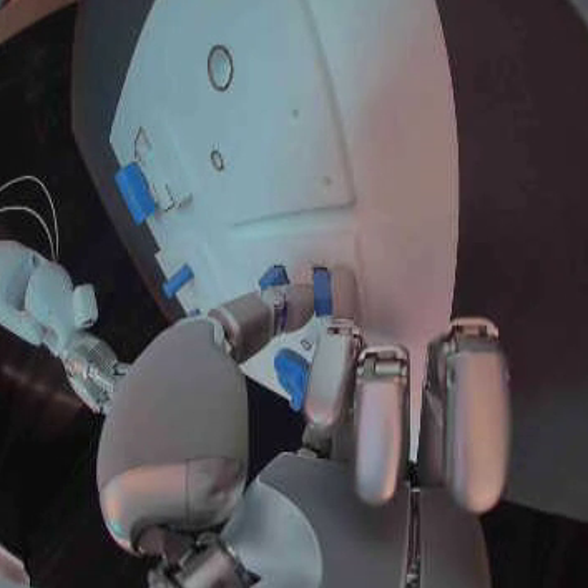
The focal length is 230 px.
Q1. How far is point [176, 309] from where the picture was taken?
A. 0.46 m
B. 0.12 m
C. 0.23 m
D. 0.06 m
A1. A

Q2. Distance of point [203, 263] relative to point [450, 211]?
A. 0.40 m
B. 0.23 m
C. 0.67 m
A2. B

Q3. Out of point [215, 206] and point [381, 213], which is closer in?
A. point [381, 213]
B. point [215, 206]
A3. A

